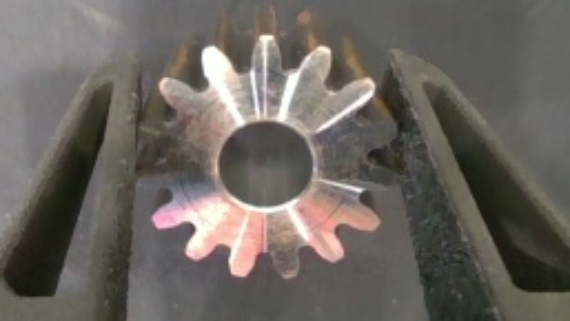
Input: Estimate the camera's range to the spot at <307, 1>.
Options: 31.3cm | 45.4cm | 14.9cm | 21.6cm
Output: 14.9cm
Input: Estimate the camera's range to the spot at <400, 171>.
Options: 5.6cm | 11.8cm
Output: 11.8cm
Input: Estimate the camera's range to the spot at <455, 195>.
Options: 18.0cm | 9.4cm
Output: 9.4cm
Input: Estimate the camera's range to the spot at <469, 89>.
Options: 24.5cm | 15.9cm
Output: 15.9cm
Input: Estimate the camera's range to the spot at <353, 14>.
Options: 15.0cm | 32.6cm
Output: 15.0cm
Input: Estimate the camera's range to the spot at <537, 169>.
Options: 16.8cm | 39.8cm | 25.8cm
Output: 16.8cm
Input: What's the spatial distance between the spot at <455, 195> and the spot at <469, 89>?
Options: 7.0cm | 1.3cm | 2.3cm | 4.0cm
Output: 7.0cm
